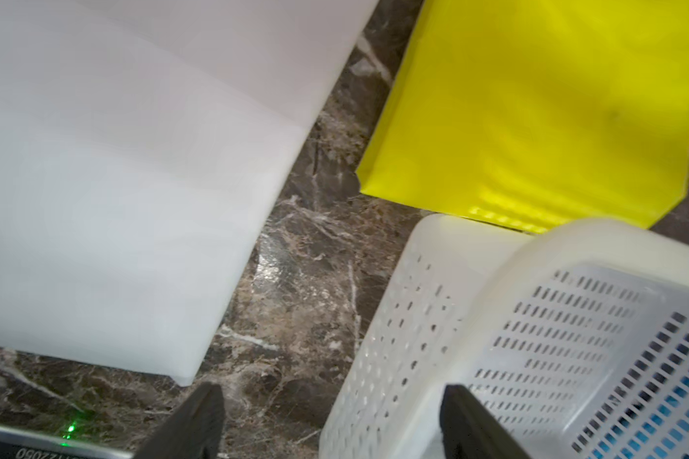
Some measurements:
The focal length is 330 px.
Question: If I wanted my jaws lined up with the basket near (631, 351), how far would I slide sideways?
Answer: right: 273 mm

Question: fingertips to the basket near (631, 351), forward component along the gripper's pointing direction only?
Answer: approximately 152 mm

